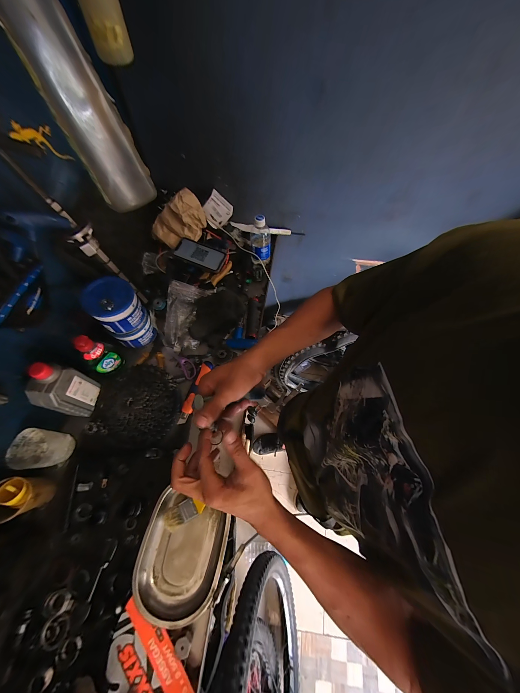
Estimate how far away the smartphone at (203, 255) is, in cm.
68.4
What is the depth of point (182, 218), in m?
0.635
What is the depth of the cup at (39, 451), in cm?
47.6
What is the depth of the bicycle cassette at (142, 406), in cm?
54.9
